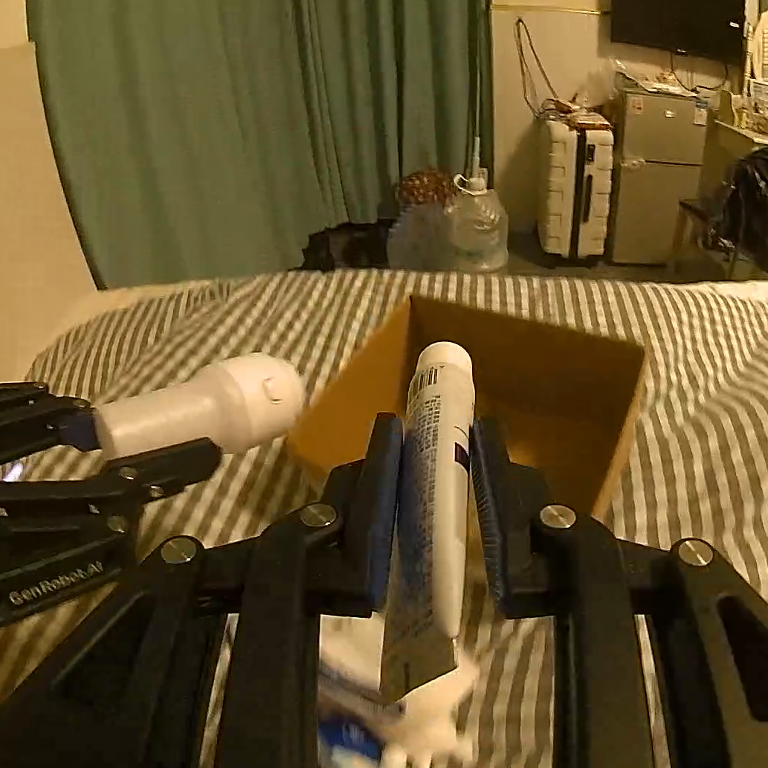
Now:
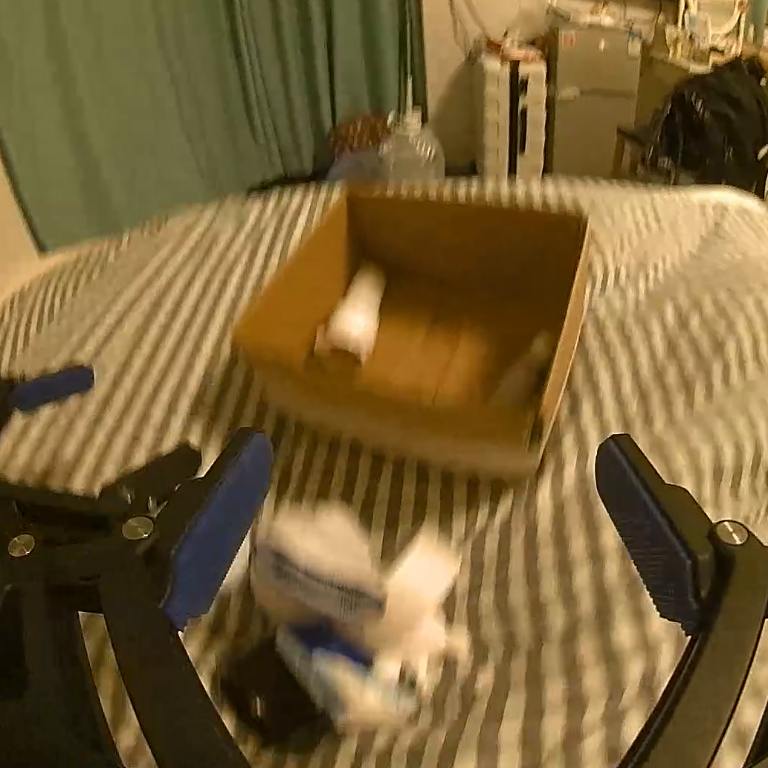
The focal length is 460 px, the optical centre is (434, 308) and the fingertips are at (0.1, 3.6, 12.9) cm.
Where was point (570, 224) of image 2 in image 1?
[630, 353]
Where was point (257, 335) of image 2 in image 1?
[309, 441]
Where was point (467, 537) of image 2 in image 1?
[490, 646]
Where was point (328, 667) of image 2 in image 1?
[344, 760]
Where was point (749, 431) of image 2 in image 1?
out of view
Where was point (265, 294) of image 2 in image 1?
[324, 401]
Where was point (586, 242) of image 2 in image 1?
[643, 370]
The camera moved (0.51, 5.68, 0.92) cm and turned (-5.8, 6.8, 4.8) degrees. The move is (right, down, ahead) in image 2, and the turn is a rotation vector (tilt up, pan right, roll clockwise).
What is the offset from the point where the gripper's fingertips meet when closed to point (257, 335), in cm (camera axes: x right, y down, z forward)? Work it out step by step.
In image 1: (309, 441)
Lens distortion: too large to triangulate
Estimated depth ≈ 32.0 cm
Right of the camera ≈ -13.0 cm
Down from the camera ≈ 2.0 cm
Offset = (right, down, depth) − fingertips = (-13.0, 2.0, 32.0) − (0.1, 3.6, 12.9) = (-13.1, -1.6, 19.1) cm
Between the fingers? no
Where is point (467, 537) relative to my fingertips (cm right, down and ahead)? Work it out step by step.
In image 1: (490, 646)
Lens distortion: too large to triangulate
Estimated depth ≈ 28.3 cm
Right of the camera ≈ 2.2 cm
Down from the camera ≈ 15.5 cm
Offset = (right, down, depth) − fingertips = (2.2, 15.5, 28.3) − (0.1, 3.6, 12.9) = (2.1, 11.9, 15.4) cm
Between the fingers? no
